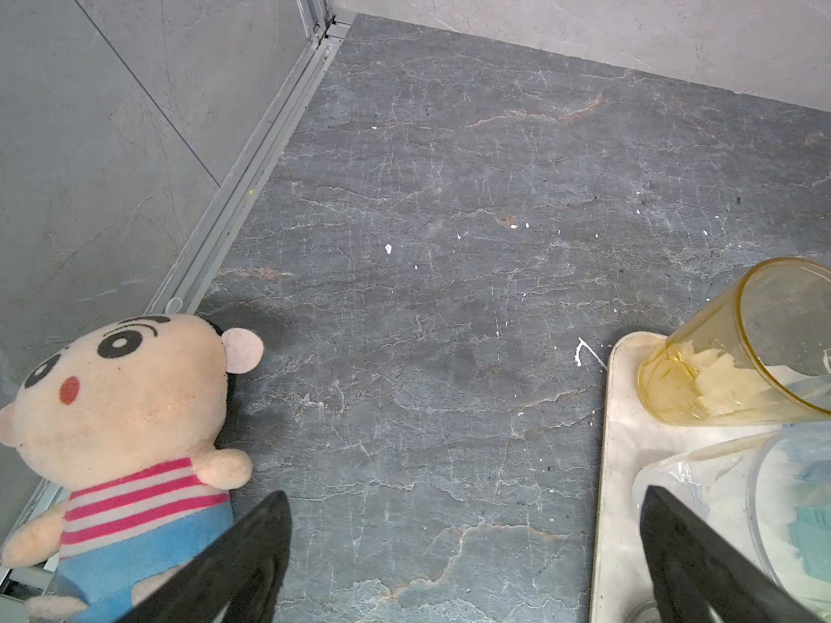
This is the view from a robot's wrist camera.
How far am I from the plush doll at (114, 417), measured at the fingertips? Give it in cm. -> 23.3 cm away.
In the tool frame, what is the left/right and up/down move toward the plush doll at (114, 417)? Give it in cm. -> It's 20.4 cm left and 5.7 cm down in the gripper's frame.
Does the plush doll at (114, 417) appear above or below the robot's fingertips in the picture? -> In the picture, the plush doll at (114, 417) is above the robot's fingertips.
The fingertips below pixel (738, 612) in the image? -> No.
